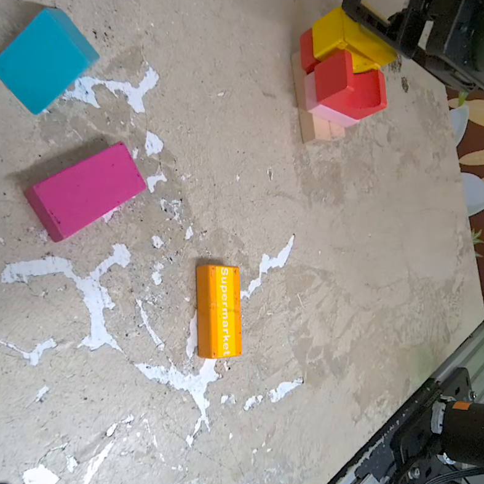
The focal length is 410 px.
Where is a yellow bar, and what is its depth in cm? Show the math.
Position in the image: (221, 333)
Opposite edges: (218, 265), (220, 357)
Size in the image = √((220 − 218)² + (357 − 265)²) = 92 px
Real size ≈ 5.8 cm
Distance from the camera = focal length × real size / size in the image = 410 × 5.8 / 92 = 25.8 cm
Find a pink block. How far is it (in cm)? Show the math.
Position in the image: (73, 197)
Opposite edges: (39, 217), (136, 166)
Size in the image = √((136 − 39)² + (217 − 166)²) = 110 px
Real size ≈ 6.1 cm
Distance from the camera = focal length × real size / size in the image = 410 × 6.1 / 110 = 22.7 cm
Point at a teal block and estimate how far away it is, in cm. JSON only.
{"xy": [40, 64], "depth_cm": 21.2}
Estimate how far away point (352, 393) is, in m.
0.39
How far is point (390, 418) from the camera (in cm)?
43.8
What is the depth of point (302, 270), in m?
0.36
